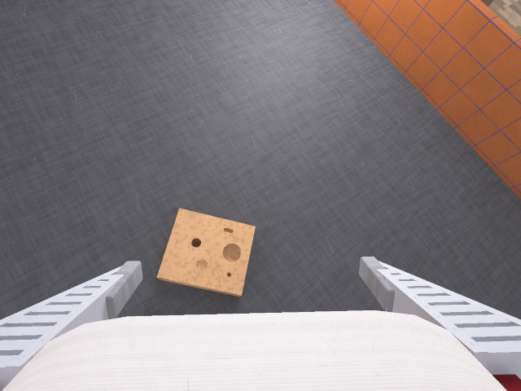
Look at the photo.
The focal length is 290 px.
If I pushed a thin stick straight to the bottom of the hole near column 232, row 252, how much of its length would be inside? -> 0.4 inches
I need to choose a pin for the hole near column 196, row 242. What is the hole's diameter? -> 0.4 inches
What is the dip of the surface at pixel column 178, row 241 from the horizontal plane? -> 0°
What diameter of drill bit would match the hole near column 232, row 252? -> 0.9 inches
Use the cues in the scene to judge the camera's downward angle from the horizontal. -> 65°
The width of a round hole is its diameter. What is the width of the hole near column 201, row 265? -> 0.5 inches
